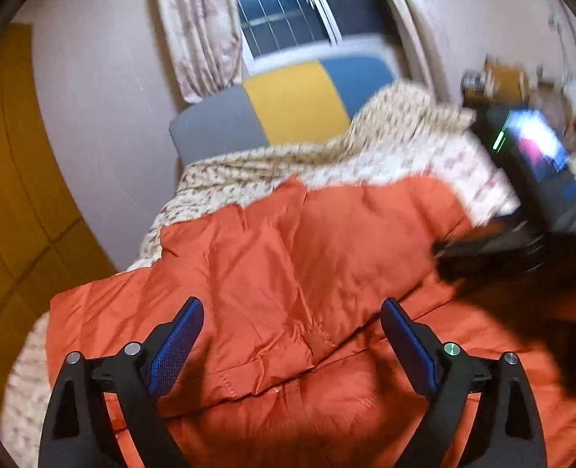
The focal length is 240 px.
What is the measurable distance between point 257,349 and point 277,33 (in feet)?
5.520

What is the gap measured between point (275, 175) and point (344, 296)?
82.6 centimetres

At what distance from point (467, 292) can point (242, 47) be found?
1269mm

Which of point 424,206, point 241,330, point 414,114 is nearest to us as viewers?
point 241,330

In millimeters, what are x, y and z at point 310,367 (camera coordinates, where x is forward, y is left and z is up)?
(126, -13, -80)

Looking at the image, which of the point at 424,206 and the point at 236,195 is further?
the point at 236,195

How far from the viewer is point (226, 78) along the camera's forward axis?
0.942m

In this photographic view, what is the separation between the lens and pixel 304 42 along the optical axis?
3.837 ft

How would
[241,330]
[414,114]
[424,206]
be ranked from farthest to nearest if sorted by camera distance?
[414,114], [424,206], [241,330]

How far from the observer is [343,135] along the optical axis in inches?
37.59

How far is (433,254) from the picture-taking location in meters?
0.168

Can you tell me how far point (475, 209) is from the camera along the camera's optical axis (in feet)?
0.762

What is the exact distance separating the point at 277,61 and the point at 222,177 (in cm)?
81.7

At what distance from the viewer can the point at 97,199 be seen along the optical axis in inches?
46.30

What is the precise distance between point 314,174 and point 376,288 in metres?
0.515

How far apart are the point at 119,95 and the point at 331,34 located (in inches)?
51.57

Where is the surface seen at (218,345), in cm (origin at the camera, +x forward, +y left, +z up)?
(15.8, 5.2, -8.3)

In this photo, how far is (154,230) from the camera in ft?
2.232

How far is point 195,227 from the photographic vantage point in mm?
305

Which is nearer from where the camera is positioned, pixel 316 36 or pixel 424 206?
pixel 424 206

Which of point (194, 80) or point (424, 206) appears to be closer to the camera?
point (424, 206)

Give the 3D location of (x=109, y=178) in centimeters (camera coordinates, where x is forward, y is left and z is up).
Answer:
(114.3, 110.7, 35.0)

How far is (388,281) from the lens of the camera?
0.163 meters
